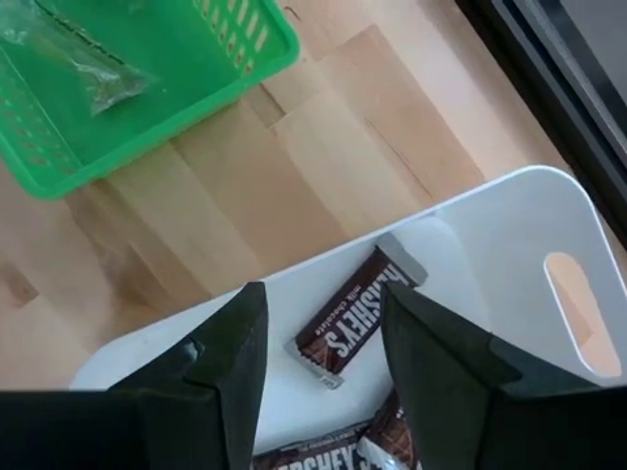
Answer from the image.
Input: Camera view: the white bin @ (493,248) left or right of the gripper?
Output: right
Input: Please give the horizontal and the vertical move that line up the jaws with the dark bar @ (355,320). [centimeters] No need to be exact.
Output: 2 cm to the right; 6 cm down
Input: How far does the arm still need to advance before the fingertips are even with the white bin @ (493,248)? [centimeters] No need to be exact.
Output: ~10 cm
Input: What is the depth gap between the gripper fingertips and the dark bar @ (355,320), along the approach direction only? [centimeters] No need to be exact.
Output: ~8 cm
